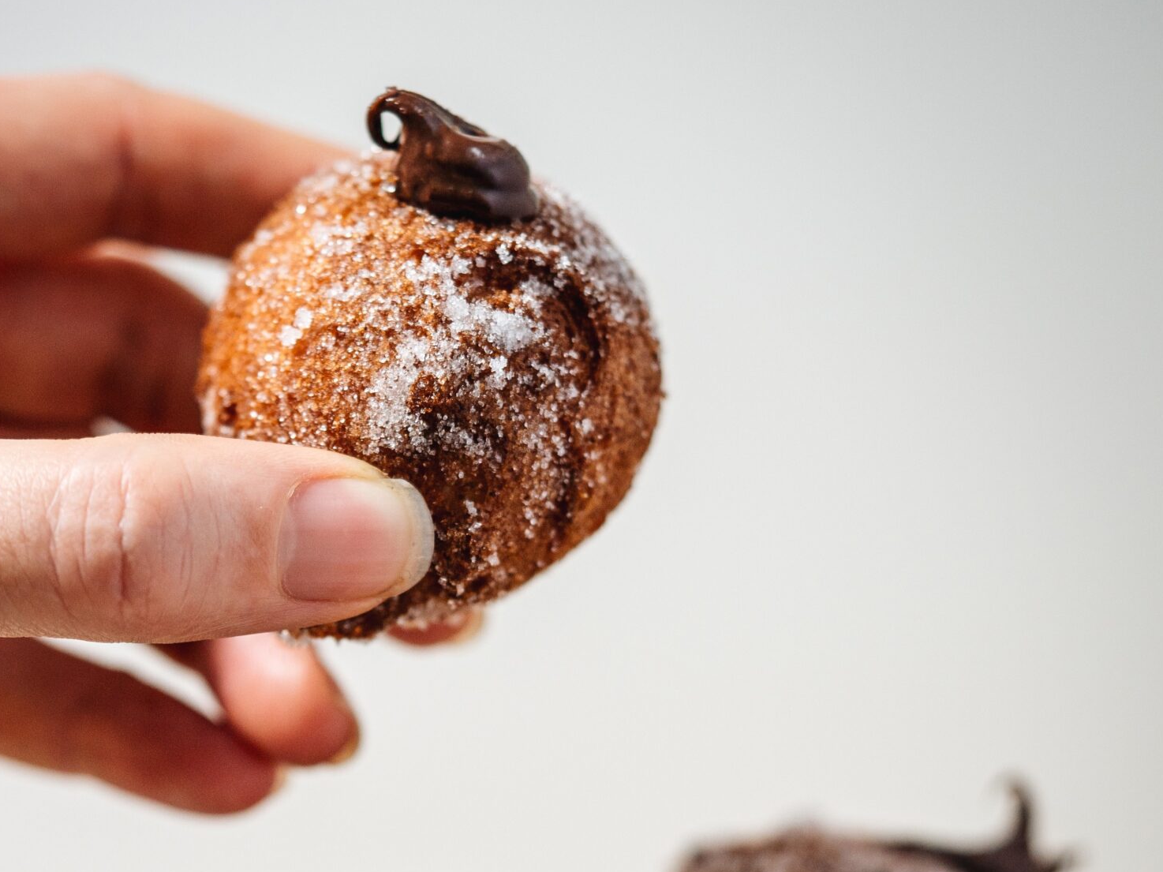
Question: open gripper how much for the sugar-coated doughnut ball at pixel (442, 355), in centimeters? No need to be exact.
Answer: 5 centimeters

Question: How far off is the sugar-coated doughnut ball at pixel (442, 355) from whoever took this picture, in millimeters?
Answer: 283 millimeters

